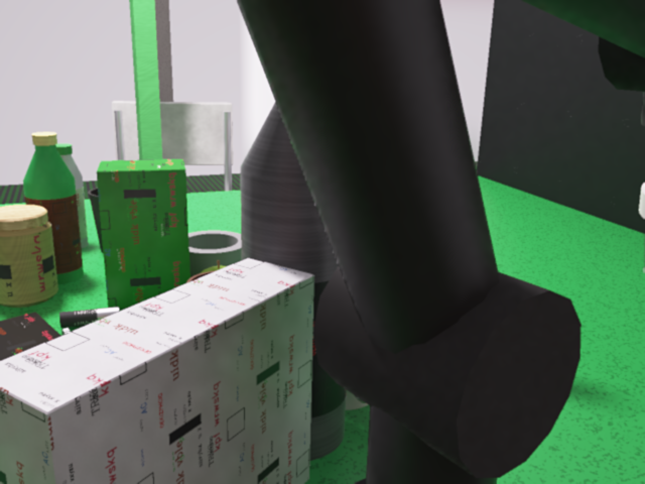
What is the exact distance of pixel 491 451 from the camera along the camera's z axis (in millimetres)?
310

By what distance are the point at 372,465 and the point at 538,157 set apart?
3.888ft

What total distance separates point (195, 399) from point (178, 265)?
0.450m

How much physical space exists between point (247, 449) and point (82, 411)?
14.8 centimetres

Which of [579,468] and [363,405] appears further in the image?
[363,405]

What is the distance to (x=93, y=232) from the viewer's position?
42.70 inches

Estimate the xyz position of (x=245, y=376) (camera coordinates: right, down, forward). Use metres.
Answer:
(-0.048, 0.084, 0.393)

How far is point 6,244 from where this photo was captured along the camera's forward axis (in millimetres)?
752

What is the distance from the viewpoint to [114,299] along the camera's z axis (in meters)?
0.780

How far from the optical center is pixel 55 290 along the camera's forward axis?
812mm

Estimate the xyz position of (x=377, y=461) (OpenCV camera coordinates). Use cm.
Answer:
(3.1, 12.4, 35.9)

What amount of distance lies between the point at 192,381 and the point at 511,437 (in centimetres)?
17.1

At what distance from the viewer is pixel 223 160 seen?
2337 mm

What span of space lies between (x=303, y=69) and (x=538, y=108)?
1.283 m

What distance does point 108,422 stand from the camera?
0.303 m

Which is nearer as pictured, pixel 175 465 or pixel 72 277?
pixel 175 465

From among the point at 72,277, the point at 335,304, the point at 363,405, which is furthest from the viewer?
the point at 72,277

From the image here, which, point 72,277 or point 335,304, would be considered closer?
point 335,304

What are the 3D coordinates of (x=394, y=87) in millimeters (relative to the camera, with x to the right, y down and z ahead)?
(27, -57, 234)

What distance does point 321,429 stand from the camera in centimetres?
51.0

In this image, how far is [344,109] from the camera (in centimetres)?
23.8

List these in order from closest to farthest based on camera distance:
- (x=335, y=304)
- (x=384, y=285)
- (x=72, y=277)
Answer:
1. (x=384, y=285)
2. (x=335, y=304)
3. (x=72, y=277)
